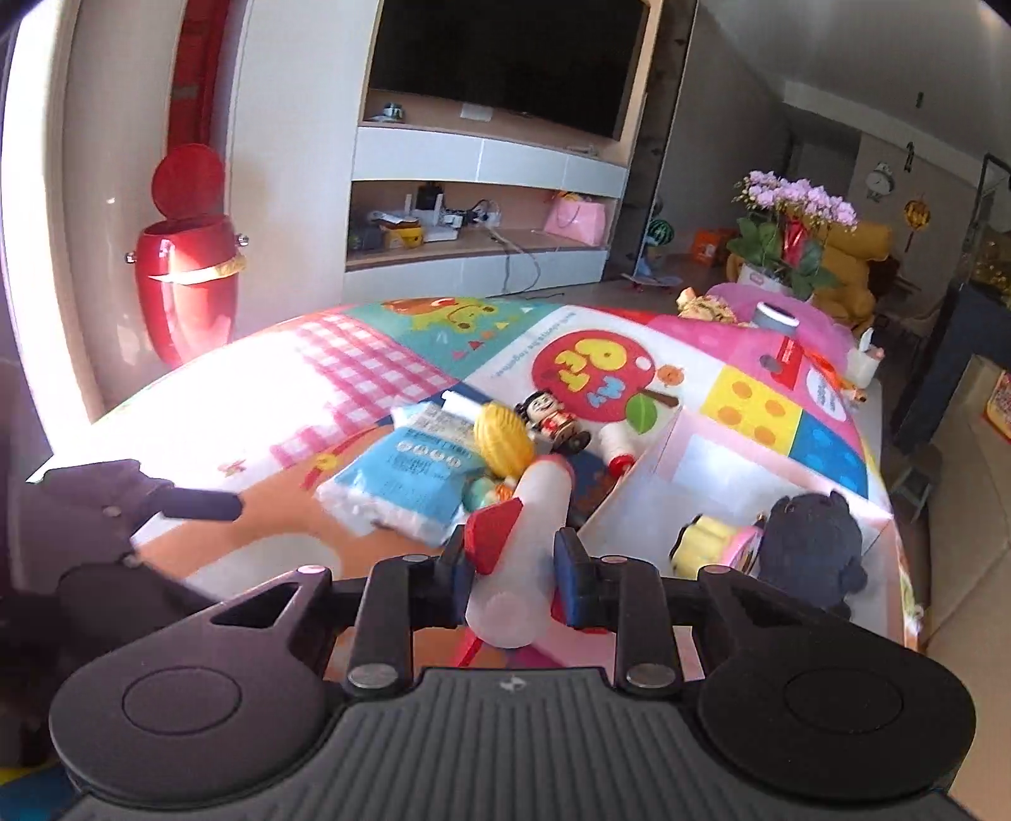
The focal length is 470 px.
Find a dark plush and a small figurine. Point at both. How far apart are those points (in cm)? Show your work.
Dark plush: at (809, 557), depth: about 23.1 cm
Small figurine: at (542, 412), depth: about 38.0 cm
Gap across the image: about 17.5 cm
Depth gap = 38.0 - 23.1 = 14.9 cm
Straight-line distance = sqrt(gap across the image^2 + depth gap^2) = sqrt(17.5^2 + 14.9^2) = 23.0 cm
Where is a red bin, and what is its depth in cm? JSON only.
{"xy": [187, 257], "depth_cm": 75.1}
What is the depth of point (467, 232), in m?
2.134
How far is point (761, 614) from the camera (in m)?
0.073
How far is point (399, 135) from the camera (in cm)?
140.6
